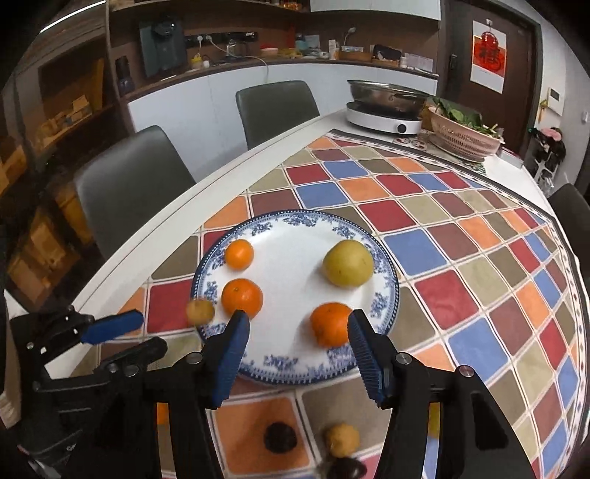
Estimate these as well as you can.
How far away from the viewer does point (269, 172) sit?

414 millimeters

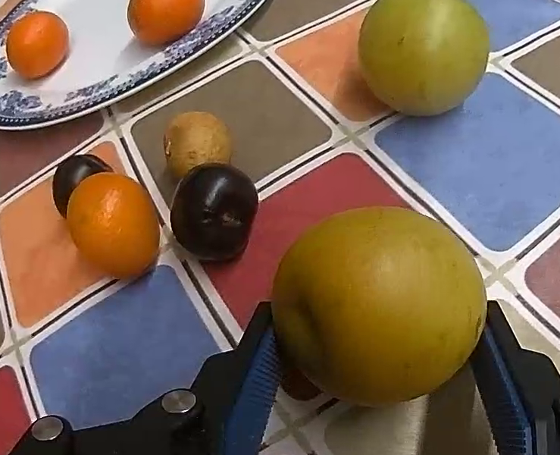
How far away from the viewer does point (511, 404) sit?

73 millimeters

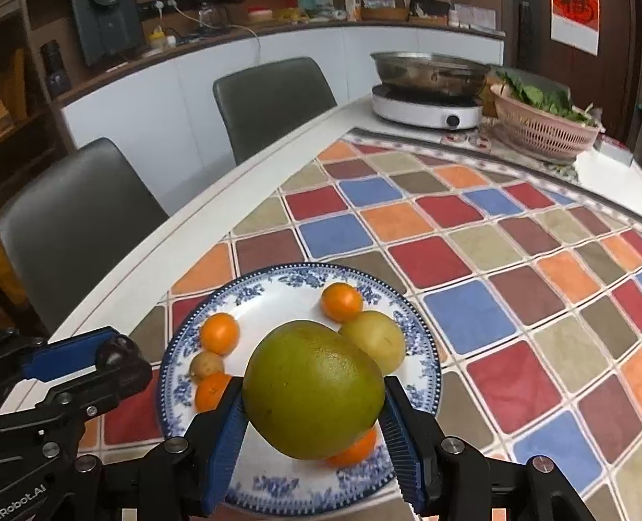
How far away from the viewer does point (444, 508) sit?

55 millimeters

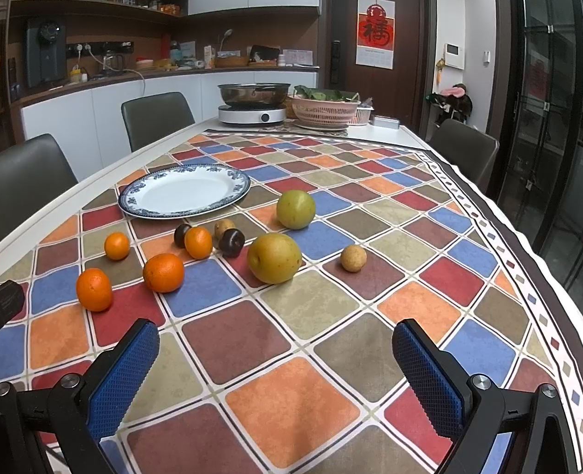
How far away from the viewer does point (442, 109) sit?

1819 millimeters

